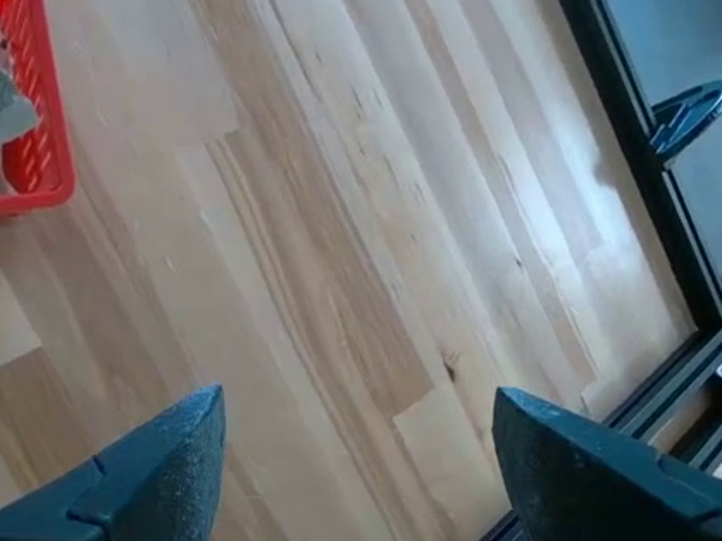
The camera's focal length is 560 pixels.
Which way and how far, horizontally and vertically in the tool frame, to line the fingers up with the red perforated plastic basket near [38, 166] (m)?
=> 0.114 m left, 0.033 m up
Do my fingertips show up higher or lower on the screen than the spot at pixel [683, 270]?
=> lower
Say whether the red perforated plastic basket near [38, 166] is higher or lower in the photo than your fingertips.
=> higher
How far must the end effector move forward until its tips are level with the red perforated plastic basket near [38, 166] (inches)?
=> 4.6 in
